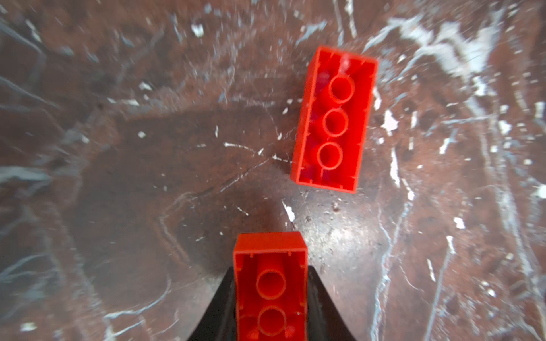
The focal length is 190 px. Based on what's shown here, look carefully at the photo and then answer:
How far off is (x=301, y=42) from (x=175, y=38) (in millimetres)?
73

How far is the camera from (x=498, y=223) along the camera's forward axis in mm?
133

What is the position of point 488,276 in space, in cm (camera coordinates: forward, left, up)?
(13.5, -15.3, -7.1)

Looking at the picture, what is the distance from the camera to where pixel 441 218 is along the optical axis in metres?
0.129

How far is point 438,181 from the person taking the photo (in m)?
0.127

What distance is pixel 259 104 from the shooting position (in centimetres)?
11.5

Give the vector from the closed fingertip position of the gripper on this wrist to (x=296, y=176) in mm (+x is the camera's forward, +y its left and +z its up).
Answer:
(1, -13, 48)

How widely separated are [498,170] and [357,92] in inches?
4.71

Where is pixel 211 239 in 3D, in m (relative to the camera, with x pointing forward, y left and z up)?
(0.117, 0.037, -0.040)

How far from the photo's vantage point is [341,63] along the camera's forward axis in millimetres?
97

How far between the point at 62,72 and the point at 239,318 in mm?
150

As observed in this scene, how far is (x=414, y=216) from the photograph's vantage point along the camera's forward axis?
12.7 cm

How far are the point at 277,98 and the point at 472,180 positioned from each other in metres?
0.141

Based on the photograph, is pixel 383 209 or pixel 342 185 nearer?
pixel 342 185

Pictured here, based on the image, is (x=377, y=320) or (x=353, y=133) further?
(x=377, y=320)

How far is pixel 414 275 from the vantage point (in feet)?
0.426

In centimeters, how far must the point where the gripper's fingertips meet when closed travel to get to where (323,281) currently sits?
4.9

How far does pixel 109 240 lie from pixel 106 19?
0.117m

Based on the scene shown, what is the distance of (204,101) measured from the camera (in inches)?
4.41

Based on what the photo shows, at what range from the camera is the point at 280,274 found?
0.264ft

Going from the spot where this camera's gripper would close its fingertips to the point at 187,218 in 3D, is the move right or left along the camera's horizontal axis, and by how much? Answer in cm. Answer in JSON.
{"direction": "left", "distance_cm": 5.0}

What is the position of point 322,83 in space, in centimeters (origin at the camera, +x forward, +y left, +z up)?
(10.4, -2.8, 4.4)

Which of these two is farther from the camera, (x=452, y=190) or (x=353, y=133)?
(x=452, y=190)

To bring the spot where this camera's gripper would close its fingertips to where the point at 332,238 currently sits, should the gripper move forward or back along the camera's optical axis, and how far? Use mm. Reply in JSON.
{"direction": "forward", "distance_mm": 29}

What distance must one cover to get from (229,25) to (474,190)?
18.7 cm
